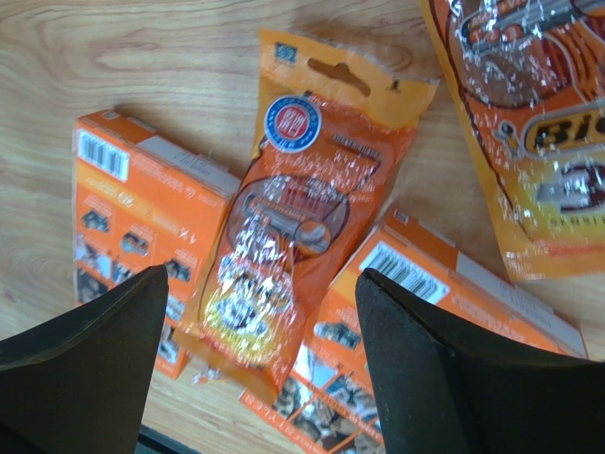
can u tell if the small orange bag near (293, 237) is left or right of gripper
right
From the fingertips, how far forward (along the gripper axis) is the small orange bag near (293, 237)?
around 3.5 cm
